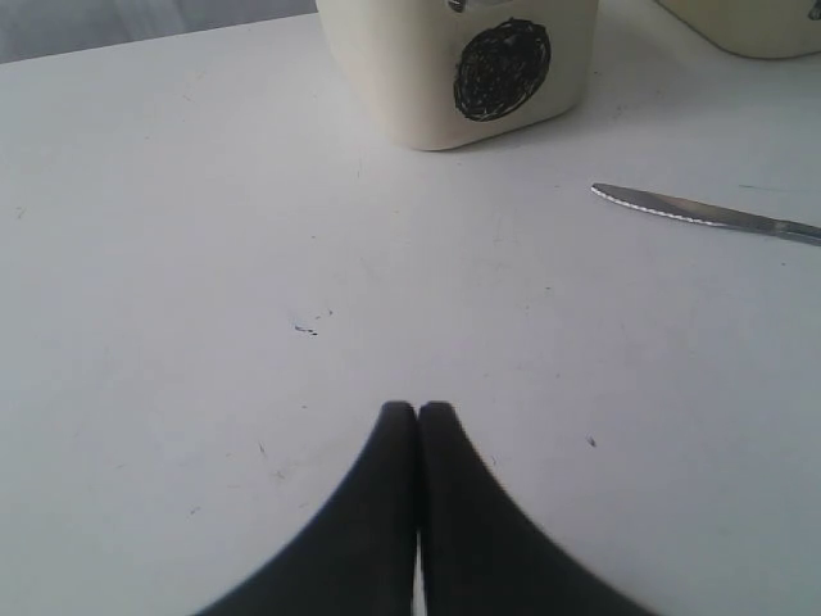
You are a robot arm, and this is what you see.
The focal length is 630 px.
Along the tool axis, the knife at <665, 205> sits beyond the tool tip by 25cm.
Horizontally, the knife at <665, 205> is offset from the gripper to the right.
